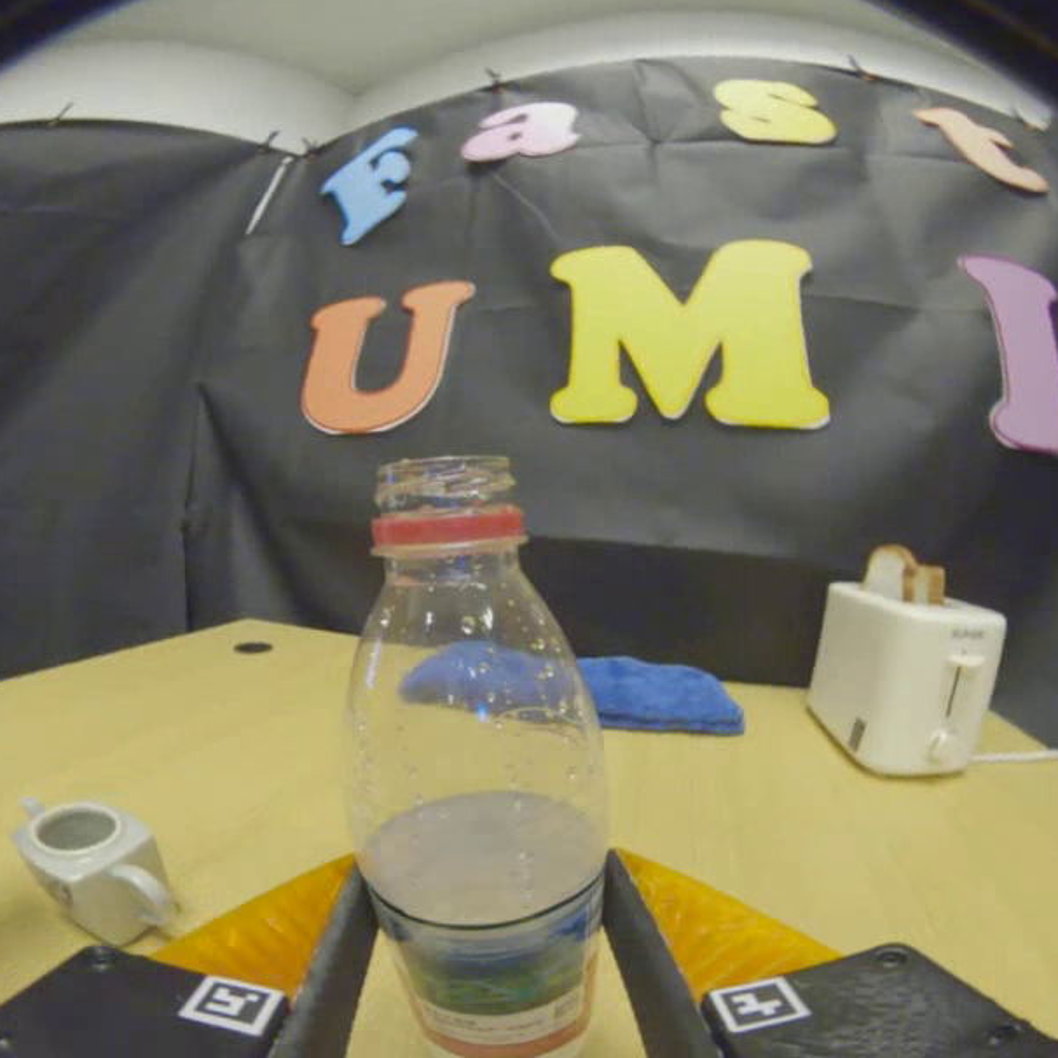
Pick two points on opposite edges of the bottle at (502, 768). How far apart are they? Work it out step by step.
True size: about 5.2 cm
Opposite edges: (349, 773), (604, 766)
Size in pixels = sqrt((604 - 349)^2 + (773 - 766)^2) = 255 px
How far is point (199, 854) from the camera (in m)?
0.270
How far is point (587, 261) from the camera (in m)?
0.667
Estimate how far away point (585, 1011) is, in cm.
12.5
